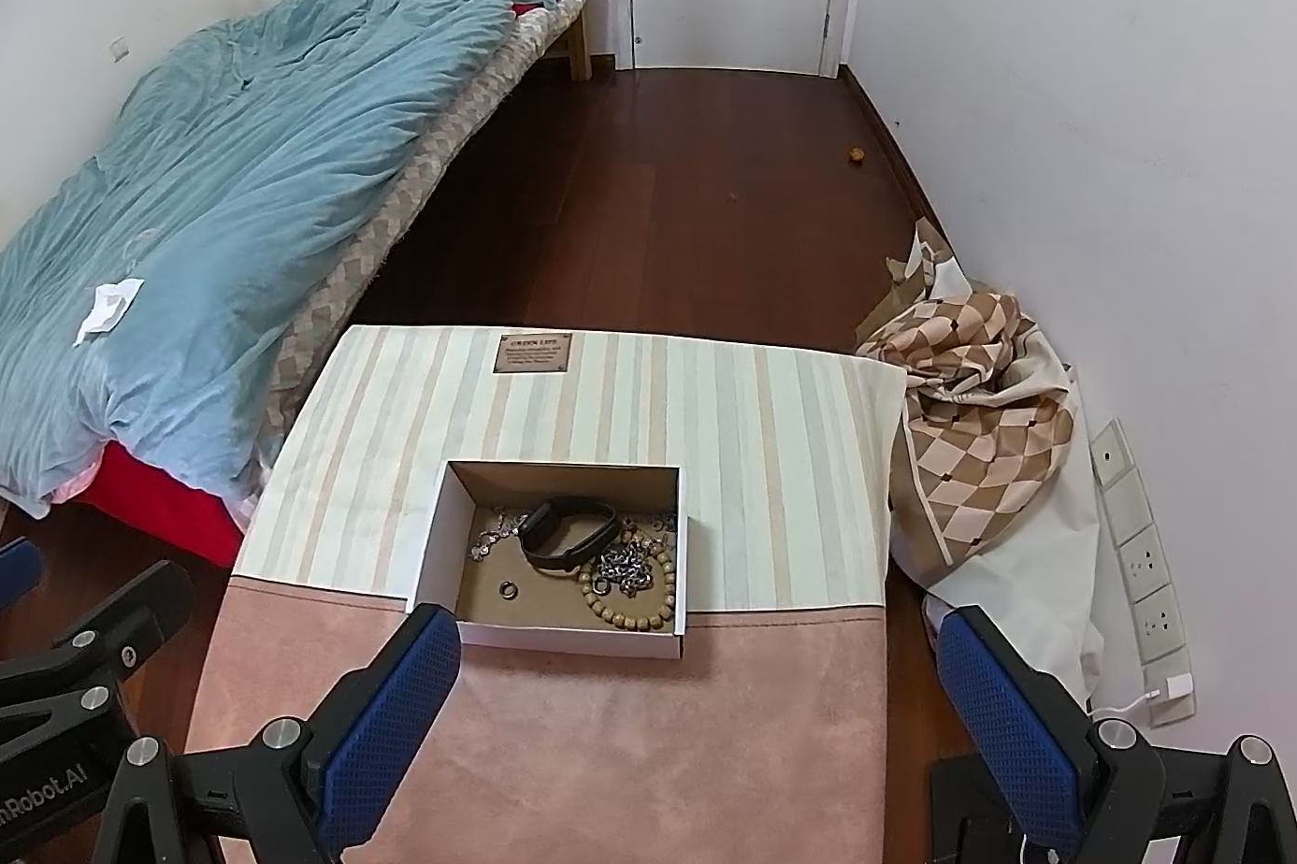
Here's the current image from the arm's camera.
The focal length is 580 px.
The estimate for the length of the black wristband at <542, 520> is 7.9 cm.
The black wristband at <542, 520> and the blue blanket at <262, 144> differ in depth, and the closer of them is the black wristband.
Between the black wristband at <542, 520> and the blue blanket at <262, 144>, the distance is 79.4 cm.
